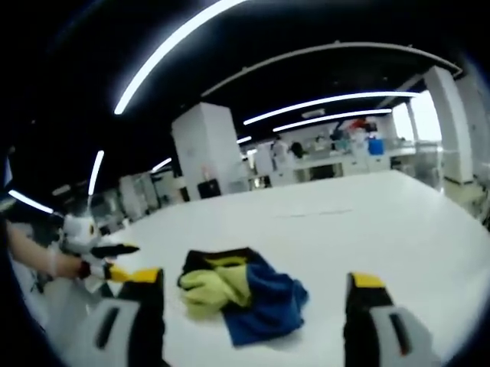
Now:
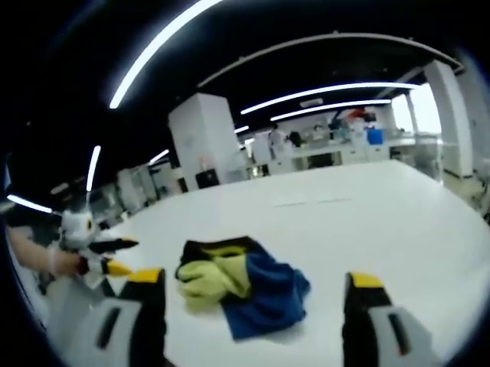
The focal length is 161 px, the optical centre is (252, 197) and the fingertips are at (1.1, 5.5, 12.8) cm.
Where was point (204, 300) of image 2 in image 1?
[206, 308]
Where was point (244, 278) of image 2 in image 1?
[245, 288]
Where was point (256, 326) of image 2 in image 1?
[255, 333]
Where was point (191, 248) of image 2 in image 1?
[193, 258]
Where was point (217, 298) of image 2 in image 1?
[218, 306]
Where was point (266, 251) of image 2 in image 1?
[266, 262]
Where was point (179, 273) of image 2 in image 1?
[181, 281]
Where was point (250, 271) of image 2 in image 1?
[251, 281]
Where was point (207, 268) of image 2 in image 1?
[208, 277]
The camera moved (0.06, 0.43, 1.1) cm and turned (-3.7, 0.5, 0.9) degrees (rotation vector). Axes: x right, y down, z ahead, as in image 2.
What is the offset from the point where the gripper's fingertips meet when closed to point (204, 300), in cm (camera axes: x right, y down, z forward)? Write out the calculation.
Match in image 1: (206, 308)
Lens distortion: too large to triangulate
Depth by eye: about 21.4 cm
Right of the camera: about -7.7 cm
Down from the camera: about 16.9 cm
From the fingertips = (right, down, depth) - fingertips = (-7.7, 16.9, 21.4) - (1.1, 5.5, 12.8) = (-8.8, 11.4, 8.6) cm
Is that point where the fingertips would close? no
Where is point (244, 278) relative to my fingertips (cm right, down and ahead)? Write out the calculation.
Match in image 1: (245, 288)
Lens distortion: too large to triangulate
Depth by eye: about 21.5 cm
Right of the camera: about -1.1 cm
Down from the camera: about 12.0 cm
From the fingertips = (right, down, depth) - fingertips = (-1.1, 12.0, 21.5) - (1.1, 5.5, 12.8) = (-2.2, 6.5, 8.7) cm
Is that point where the fingertips would close? no
